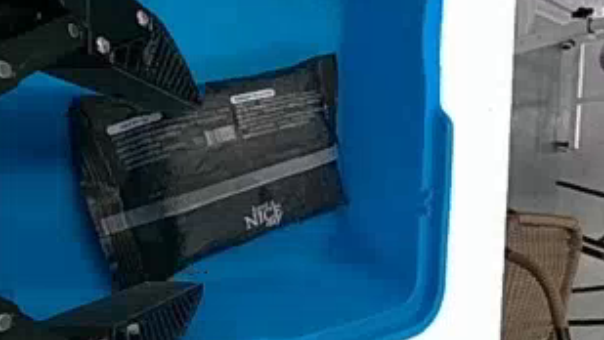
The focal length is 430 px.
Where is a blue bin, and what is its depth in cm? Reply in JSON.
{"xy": [325, 292], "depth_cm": 23.2}
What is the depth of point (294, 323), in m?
0.194
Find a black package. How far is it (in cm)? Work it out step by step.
Location: (198, 178)
Edges: (84, 195), (334, 152)
Apparent size = √((334 − 84)² + (195 − 152)²) = 254 px
Physical size ≈ 12.5 cm
Depth = focal length × physical size ÷ apparent size = 430 × 12.5 ÷ 254 = 21.2 cm
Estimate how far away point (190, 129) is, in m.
0.192
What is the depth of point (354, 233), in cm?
27.1
